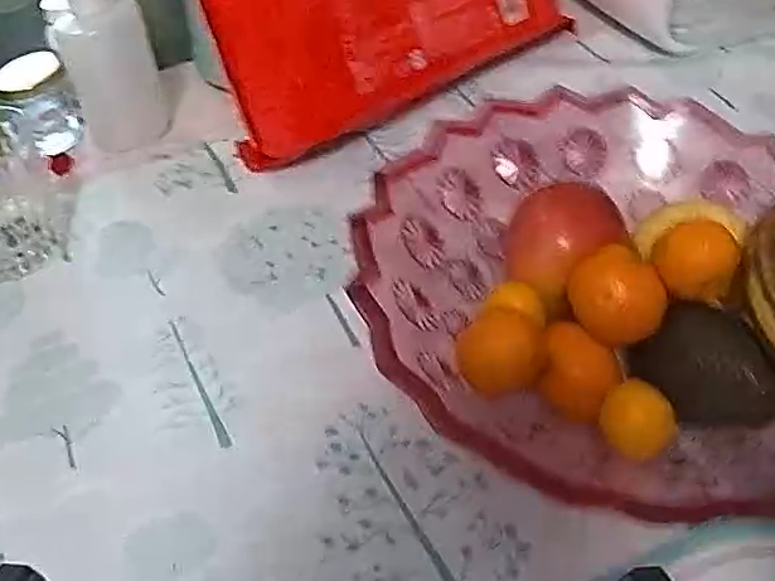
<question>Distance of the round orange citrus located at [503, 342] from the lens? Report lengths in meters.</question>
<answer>0.320 meters</answer>
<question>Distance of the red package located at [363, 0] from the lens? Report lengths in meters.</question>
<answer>0.453 meters</answer>
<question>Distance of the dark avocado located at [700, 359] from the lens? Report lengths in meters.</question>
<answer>0.309 meters</answer>
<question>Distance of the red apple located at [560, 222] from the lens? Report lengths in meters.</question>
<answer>0.352 meters</answer>
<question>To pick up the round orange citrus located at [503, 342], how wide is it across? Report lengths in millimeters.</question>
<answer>39 millimeters</answer>
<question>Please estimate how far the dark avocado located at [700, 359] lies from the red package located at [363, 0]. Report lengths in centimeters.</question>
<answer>30.4 centimeters</answer>
